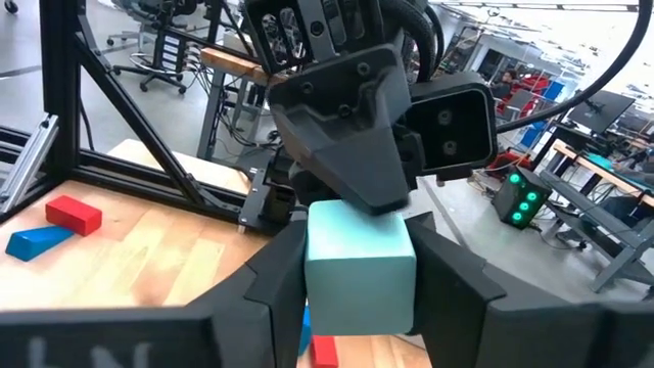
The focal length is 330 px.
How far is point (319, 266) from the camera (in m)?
0.09
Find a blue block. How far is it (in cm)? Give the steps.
Position in the image: (31, 241)
Opposite edges: (32, 229), (44, 251)
Apparent size = sqrt((44 - 32)^2 + (251 - 229)^2) = 25 px
Actual size ≈ 3.2 cm
Distance = focal length * actual size / apparent size = 330 * 3.2 / 25 = 42.2 cm
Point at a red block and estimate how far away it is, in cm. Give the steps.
Position in the image: (72, 214)
Opposite edges: (68, 228), (78, 202)
Apparent size = sqrt((78 - 68)^2 + (228 - 202)^2) = 28 px
Actual size ≈ 3.7 cm
Distance = focal length * actual size / apparent size = 330 * 3.7 / 28 = 43.6 cm
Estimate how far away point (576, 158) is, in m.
3.17
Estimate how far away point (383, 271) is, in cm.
8.6
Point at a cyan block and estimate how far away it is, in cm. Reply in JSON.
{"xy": [360, 261], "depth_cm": 8.5}
